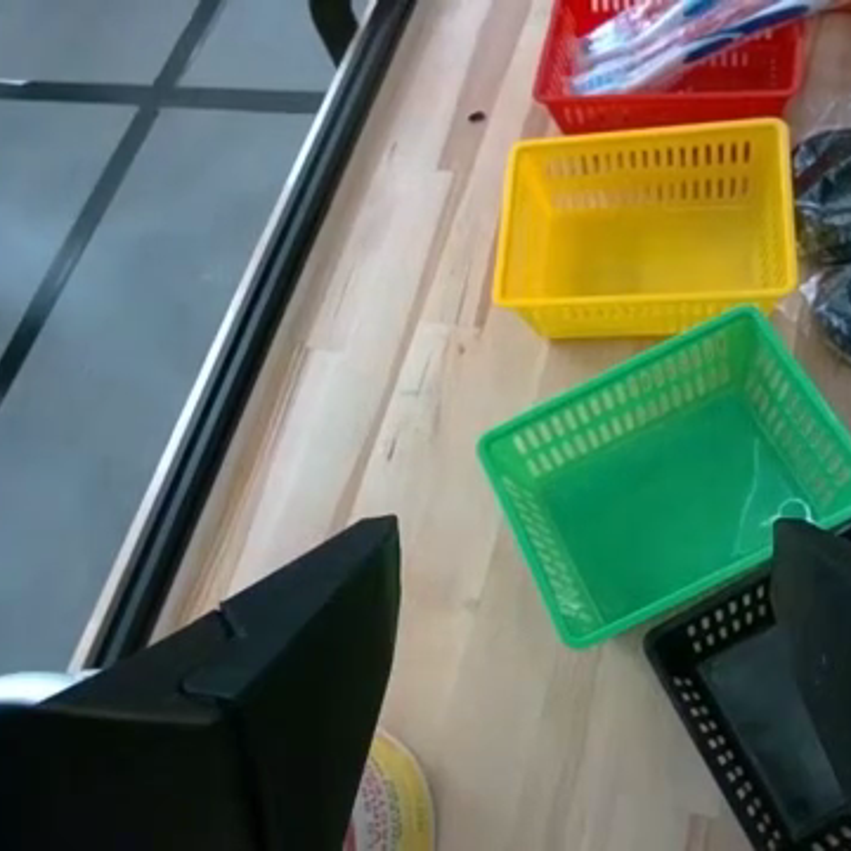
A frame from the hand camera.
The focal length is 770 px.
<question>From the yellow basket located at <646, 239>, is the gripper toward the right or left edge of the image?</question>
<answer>Left</answer>
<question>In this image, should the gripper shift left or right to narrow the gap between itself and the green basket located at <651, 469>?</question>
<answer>Right</answer>
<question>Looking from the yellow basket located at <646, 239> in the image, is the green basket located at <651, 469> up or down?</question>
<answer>Down</answer>
